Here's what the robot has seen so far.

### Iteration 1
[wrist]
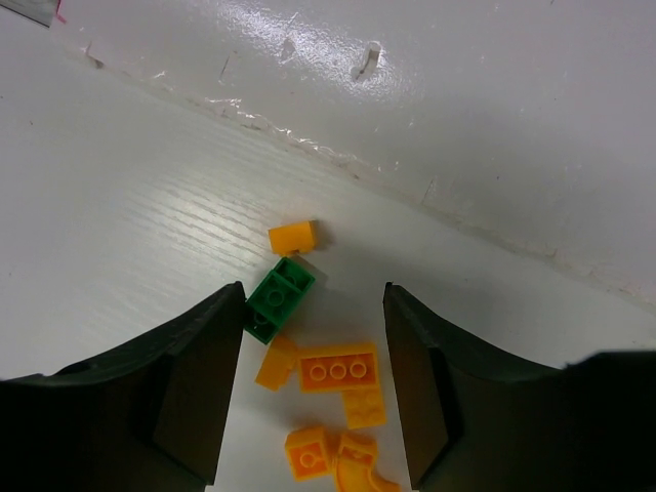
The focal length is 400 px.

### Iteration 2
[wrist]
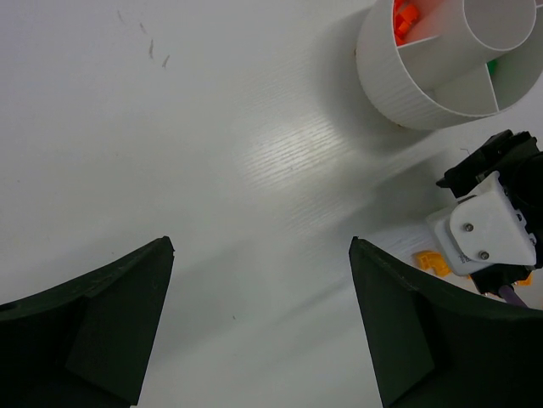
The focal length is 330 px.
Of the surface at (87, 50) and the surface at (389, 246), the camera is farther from the surface at (389, 246).
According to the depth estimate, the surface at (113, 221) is 31.5cm from the camera.
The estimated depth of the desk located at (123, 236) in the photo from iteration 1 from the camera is 16.9cm.
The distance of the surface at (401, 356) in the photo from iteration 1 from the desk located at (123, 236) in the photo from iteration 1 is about 12.5cm.
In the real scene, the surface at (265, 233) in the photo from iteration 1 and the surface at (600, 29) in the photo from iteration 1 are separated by 14.7cm, point to point.
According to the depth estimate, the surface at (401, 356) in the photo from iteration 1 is 12.3cm from the camera.
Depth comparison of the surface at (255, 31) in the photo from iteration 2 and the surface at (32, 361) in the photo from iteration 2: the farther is the surface at (255, 31) in the photo from iteration 2.
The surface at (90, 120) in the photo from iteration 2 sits 30.9cm from the camera.
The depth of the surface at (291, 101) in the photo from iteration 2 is 33.9cm.
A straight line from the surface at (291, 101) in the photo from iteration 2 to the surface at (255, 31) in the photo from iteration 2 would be 7.7cm long.
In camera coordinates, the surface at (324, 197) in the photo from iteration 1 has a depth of 16.4cm.
